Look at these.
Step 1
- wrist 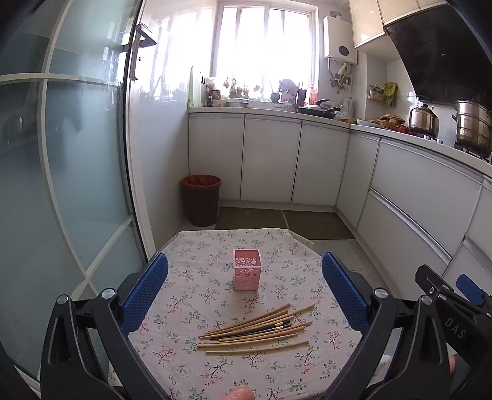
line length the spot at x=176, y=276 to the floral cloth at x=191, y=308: 13.0 cm.
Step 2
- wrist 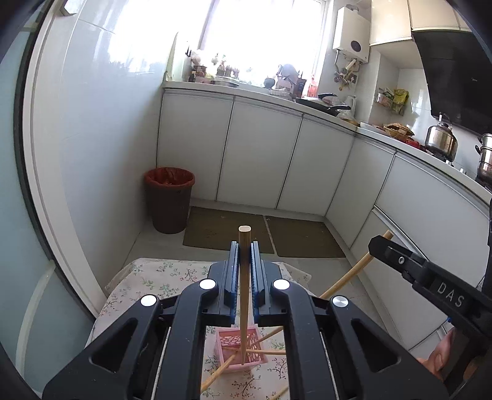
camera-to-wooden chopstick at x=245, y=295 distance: 13.1 cm.
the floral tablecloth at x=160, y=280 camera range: 42.9 cm.
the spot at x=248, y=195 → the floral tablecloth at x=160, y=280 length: 86.0 cm.
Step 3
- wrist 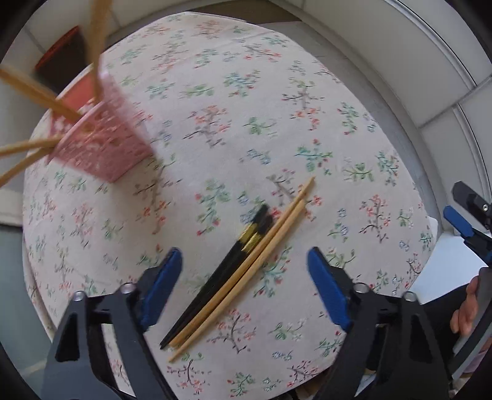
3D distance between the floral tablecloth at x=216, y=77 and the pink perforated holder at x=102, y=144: 16.3 cm.
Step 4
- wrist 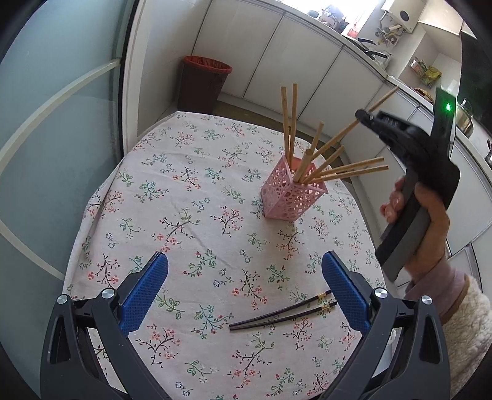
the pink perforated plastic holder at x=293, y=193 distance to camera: 29.6 cm.
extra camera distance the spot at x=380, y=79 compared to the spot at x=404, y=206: 68.7 cm.
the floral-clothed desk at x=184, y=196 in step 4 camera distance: 30.6 cm.
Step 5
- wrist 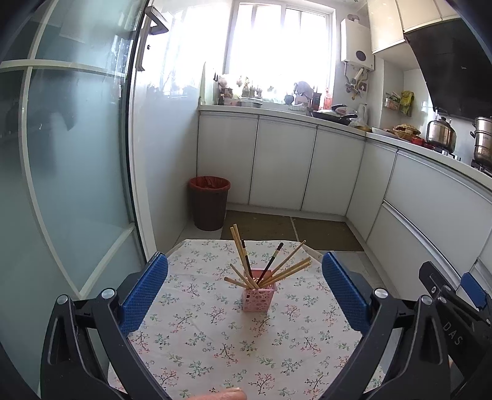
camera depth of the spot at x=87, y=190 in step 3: 17.7 cm.
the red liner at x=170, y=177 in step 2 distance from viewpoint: 101.2 cm.
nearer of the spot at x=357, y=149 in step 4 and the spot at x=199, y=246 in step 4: The spot at x=199, y=246 in step 4.
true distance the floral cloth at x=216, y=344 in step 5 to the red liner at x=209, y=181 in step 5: 106.8 cm.
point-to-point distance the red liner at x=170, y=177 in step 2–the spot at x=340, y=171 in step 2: 109.0 cm.
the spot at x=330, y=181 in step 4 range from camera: 52.3 cm.
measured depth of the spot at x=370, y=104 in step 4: 100.7 cm.
